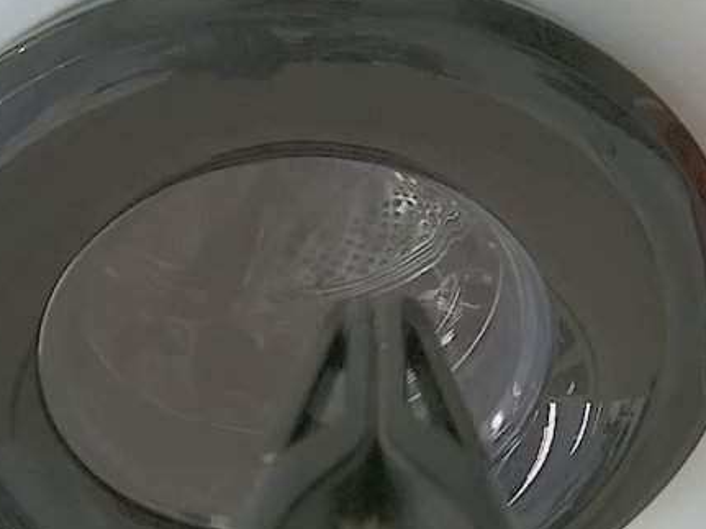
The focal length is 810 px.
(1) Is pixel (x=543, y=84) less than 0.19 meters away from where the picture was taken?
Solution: No
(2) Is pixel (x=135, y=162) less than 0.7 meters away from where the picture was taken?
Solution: Yes
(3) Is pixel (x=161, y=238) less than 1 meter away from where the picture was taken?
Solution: Yes
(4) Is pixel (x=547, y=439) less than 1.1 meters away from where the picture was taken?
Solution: Yes
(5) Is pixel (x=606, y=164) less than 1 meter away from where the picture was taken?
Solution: Yes
